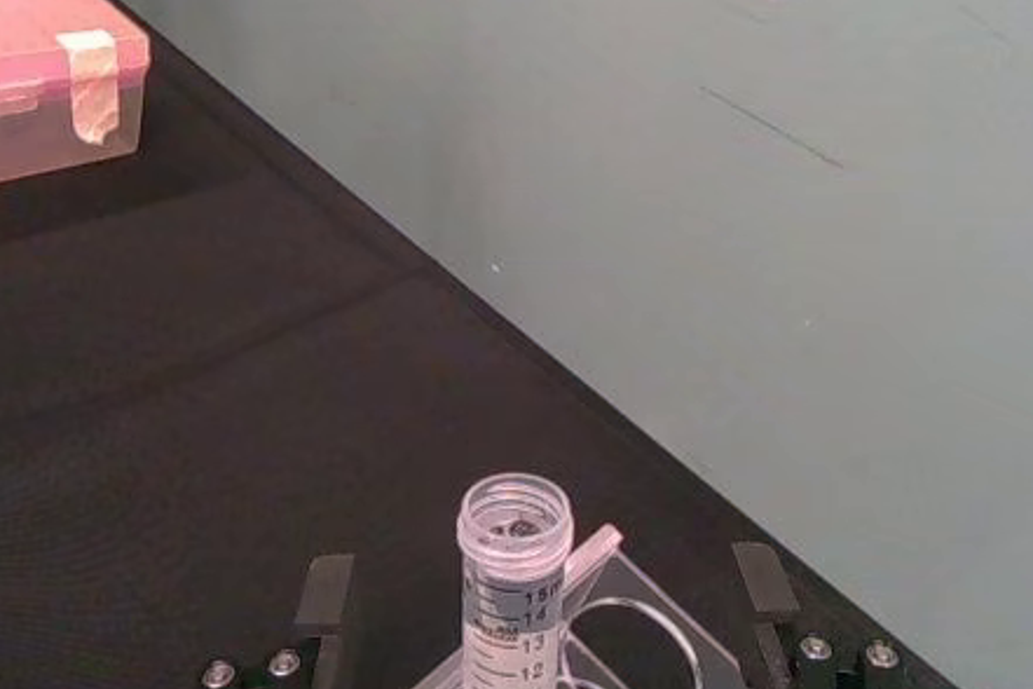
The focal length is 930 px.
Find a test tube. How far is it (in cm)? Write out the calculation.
Position in the image: (514, 608)
Opposite edges: (462, 623), (563, 623)
Size in pixels = 563 - 462 = 101 px
Physical size ≈ 1.7 cm
Distance from the camera = focal length · physical size / size in pixels = 930 · 1.7 / 101 = 15.7 cm
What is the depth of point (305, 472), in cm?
28.9
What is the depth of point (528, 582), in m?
0.143
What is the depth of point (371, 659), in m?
0.248
